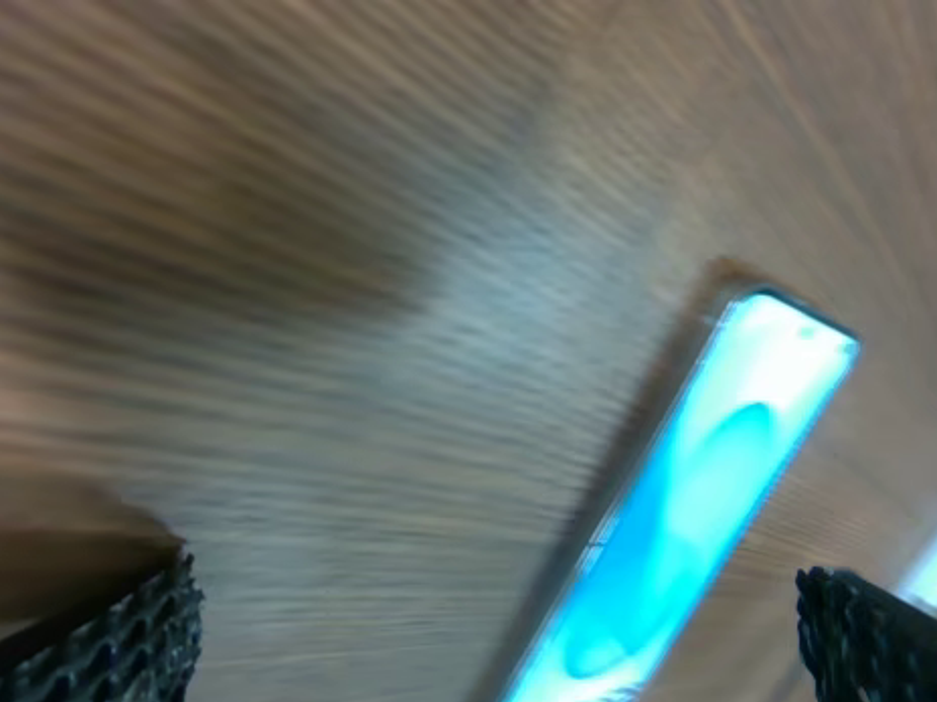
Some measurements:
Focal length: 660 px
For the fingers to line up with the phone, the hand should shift 0.065 meters right.
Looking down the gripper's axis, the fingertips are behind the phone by 0.074 meters.
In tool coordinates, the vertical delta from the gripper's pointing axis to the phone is 0.004 meters up.
